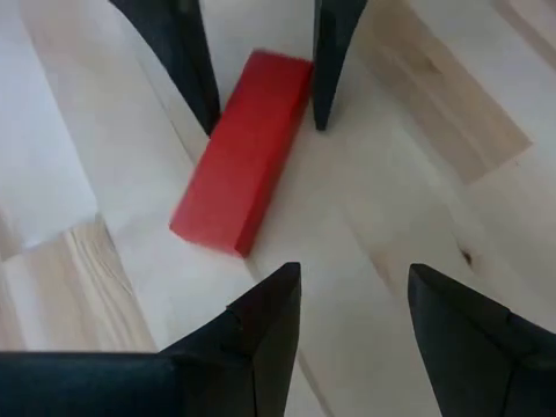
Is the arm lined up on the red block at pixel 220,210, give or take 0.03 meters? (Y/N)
N.
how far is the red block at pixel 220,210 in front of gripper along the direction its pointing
0.040 meters.
